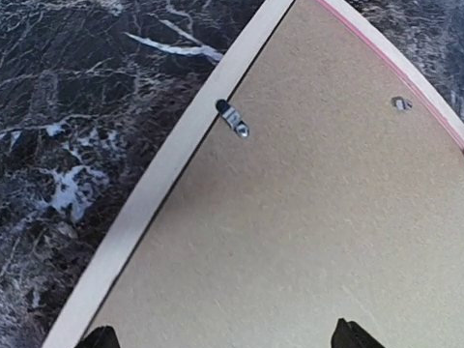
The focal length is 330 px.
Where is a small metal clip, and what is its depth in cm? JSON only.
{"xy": [225, 109], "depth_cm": 17.6}
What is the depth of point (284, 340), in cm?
17.5
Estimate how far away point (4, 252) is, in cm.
14.8
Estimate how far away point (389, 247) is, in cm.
20.0
